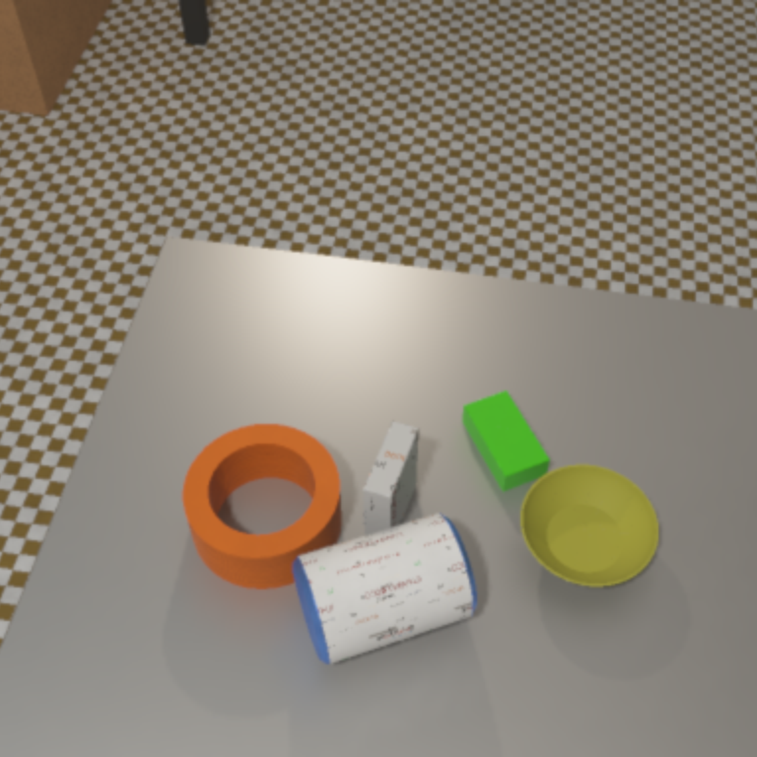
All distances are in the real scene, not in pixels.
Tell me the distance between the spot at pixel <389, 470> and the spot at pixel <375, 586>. 9 centimetres
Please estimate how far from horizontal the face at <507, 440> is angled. 0 deg
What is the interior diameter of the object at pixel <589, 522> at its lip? 10 centimetres
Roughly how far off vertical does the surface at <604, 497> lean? 48 deg
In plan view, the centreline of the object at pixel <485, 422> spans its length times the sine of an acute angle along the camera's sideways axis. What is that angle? 23 deg
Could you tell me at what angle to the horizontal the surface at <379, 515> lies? 90 deg
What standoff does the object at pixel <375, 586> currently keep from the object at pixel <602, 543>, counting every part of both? 5 centimetres
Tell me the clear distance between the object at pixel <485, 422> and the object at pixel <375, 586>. 7 centimetres
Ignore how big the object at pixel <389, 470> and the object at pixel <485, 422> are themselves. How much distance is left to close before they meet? 6 centimetres
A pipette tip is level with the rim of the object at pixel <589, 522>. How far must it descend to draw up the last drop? 2 centimetres
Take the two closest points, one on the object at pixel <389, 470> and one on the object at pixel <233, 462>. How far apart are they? 2 centimetres
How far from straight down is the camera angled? 37 deg
